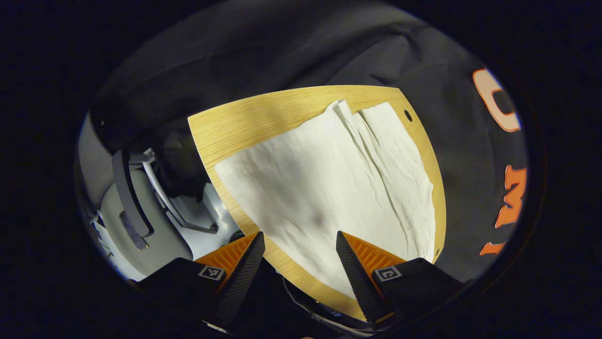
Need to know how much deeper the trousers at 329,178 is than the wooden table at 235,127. Around 4.6 centimeters deeper.
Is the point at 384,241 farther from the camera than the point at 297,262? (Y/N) Y.
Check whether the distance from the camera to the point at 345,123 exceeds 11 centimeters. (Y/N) Y.
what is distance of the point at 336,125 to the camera That's 24.3 centimeters.
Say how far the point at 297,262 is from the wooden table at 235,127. approx 22.5 centimeters
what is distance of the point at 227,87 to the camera 49.5 centimeters or so.
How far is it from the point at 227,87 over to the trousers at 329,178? Roughly 62.1 centimeters.
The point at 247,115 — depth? Looks like 18.6 centimeters.
